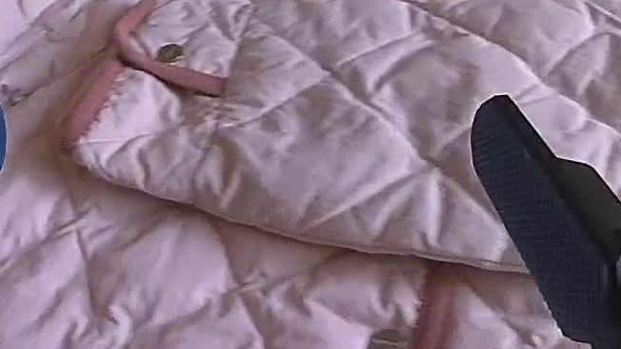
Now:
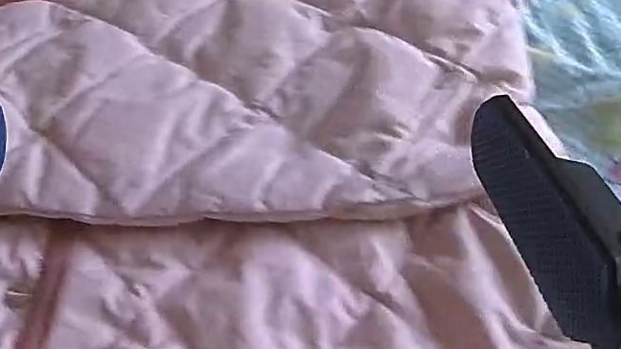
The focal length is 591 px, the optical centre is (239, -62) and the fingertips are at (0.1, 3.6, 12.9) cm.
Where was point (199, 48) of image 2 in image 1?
[590, 85]
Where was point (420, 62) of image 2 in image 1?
out of view
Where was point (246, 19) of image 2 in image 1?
out of view
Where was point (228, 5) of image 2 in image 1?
[611, 41]
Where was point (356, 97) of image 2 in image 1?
out of view
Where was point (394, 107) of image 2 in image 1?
out of view
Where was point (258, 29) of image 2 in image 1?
out of view
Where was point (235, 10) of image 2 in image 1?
[619, 47]
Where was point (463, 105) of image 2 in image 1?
out of view
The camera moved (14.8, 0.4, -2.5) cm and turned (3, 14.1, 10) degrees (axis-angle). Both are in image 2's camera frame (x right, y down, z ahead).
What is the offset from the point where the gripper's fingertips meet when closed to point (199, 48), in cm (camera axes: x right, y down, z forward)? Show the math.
In image 1: (590, 85)
Lens distortion: too large to triangulate
Depth by eye ≈ 31.7 cm
Right of the camera = (x - centre x) × depth / focal length = (199 - 239) × 31.7 / 591 = -2.1 cm
Down from the camera = (y - centre y) × depth / focal length = (48 - (-62)) × 31.7 / 591 = 5.9 cm
Offset = (right, down, depth) - fingertips = (-2.1, 5.9, 31.7) - (0.1, 3.6, 12.9) = (-2.2, 2.3, 18.8) cm
Is that point where the fingertips would close? no
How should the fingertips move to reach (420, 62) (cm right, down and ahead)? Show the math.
In image 1: out of view, so can't triangulate
Depth by eye ≈ 28.1 cm
Right of the camera ≈ 9.0 cm
Down from the camera ≈ 6.2 cm
Offset = (right, down, depth) - fingertips = (9.0, 6.2, 28.1) - (0.1, 3.6, 12.9) = (8.9, 2.6, 15.2) cm
Is that point where the fingertips would close? no
